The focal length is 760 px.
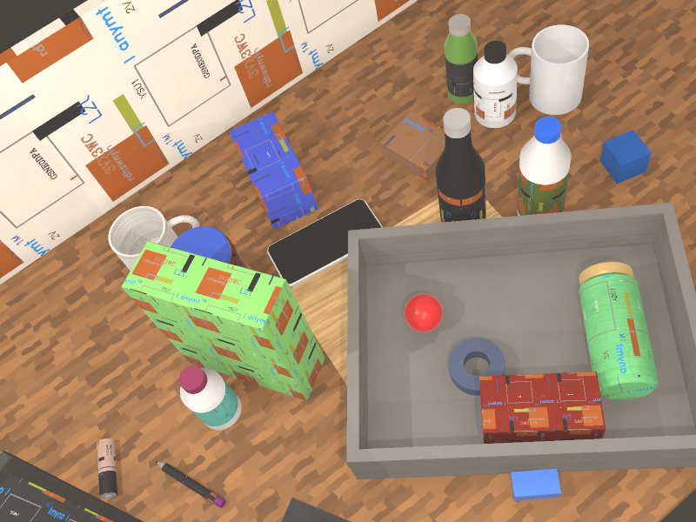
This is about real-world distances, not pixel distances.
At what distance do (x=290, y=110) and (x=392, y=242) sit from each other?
13.66 inches

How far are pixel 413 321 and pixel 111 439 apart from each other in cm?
40.9

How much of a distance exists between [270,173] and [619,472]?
0.579m

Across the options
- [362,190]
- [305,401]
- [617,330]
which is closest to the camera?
[617,330]

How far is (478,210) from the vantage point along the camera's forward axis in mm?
956

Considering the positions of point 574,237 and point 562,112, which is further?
point 562,112

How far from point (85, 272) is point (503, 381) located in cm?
62.8

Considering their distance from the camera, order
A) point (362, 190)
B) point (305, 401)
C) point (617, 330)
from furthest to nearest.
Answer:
point (362, 190), point (305, 401), point (617, 330)

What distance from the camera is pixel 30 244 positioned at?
1.110 meters

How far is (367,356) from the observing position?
964 millimetres

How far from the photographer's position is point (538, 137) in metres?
0.880

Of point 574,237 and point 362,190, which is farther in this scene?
point 362,190

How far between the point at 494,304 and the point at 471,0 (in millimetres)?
568

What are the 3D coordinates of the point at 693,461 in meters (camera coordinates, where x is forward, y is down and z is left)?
(0.818, 0.217, -0.374)

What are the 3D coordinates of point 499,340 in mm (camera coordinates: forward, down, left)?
(945, 99, -190)

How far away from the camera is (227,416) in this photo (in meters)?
0.930

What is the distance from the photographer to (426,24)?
1.247 meters

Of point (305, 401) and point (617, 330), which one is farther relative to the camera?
point (305, 401)

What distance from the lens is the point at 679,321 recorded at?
884mm

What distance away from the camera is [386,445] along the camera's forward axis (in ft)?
2.961

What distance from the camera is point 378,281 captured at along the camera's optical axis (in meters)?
1.016

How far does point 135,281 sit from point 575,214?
0.530m

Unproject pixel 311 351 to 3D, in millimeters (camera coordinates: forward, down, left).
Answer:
(923, 110, 44)
